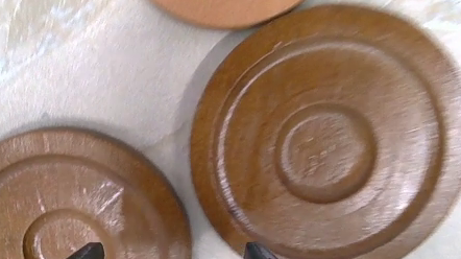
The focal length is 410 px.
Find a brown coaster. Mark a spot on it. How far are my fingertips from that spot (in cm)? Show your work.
Where the fingertips would meet: at (173, 251), depth ≈ 14.8 cm
Brown coaster: at (333, 135), depth ≈ 16.0 cm
Ahead = object depth - fingertip depth = 16.0 - 14.8 = 1.2 cm
Right of the fingertips ≈ 6.2 cm
Down from the fingertips ≈ -4.4 cm
Straight-line distance = √(ahead² + right² + down²) = √(1.2² + 6.2² + (-4.4)²) = 7.7 cm
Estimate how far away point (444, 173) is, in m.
0.162
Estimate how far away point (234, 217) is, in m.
0.169
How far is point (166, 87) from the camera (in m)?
0.165
